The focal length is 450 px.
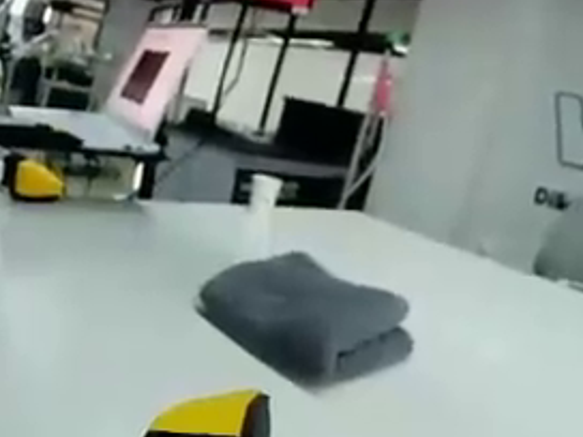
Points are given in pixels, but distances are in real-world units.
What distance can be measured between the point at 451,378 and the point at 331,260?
410mm

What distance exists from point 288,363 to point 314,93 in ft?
13.91

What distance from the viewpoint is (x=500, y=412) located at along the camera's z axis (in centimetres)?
40.2

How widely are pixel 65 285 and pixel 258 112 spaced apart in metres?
4.58

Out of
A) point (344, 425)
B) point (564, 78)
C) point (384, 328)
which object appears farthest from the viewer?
point (564, 78)

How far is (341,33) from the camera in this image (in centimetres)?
422.8

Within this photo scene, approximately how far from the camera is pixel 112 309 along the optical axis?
47.0 centimetres

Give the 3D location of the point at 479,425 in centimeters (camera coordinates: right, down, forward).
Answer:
(16.8, 20.5, 37.5)

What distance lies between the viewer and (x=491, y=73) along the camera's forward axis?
9.118 feet

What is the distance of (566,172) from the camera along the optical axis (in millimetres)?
2399

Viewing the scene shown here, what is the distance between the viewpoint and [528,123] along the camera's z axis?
2.59m

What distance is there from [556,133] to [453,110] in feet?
2.56

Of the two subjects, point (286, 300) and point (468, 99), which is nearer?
point (286, 300)

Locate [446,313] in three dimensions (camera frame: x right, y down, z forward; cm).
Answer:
(24.4, 15.7, 68.0)

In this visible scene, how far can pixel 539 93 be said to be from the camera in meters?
2.54

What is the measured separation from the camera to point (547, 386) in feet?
1.52

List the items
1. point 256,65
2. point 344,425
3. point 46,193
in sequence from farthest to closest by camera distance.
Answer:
point 256,65 → point 46,193 → point 344,425

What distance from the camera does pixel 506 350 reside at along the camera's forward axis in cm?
56.6

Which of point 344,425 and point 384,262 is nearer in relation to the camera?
point 344,425

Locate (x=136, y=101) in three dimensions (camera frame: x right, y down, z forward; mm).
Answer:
(-348, -240, 915)

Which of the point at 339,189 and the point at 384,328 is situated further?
the point at 339,189

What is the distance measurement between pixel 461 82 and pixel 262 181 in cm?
238.9

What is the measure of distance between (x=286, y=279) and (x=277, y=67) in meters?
4.53
